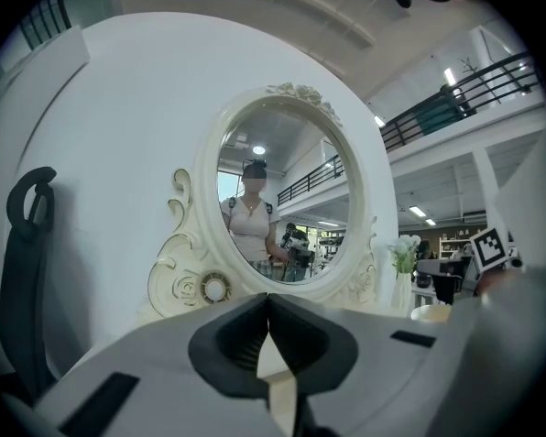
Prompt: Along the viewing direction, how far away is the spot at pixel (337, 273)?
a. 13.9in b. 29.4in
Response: a

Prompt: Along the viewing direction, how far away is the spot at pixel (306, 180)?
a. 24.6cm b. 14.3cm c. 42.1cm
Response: c

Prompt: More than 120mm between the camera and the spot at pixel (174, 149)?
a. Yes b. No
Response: a

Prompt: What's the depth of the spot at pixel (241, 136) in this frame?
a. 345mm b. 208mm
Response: a

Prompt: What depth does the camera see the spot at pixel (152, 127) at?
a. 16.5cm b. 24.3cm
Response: b

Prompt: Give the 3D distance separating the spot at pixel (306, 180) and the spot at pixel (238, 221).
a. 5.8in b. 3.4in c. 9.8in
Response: c

